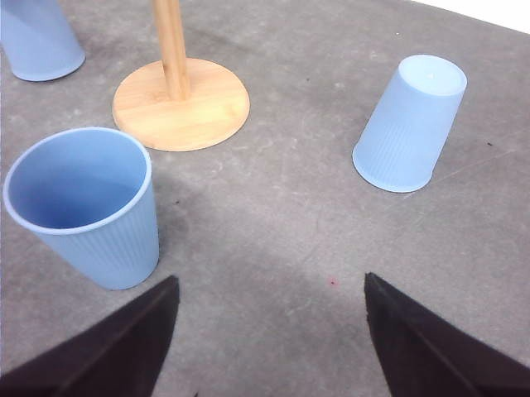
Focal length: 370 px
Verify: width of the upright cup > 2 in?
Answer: Yes.
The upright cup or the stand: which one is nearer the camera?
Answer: The upright cup.
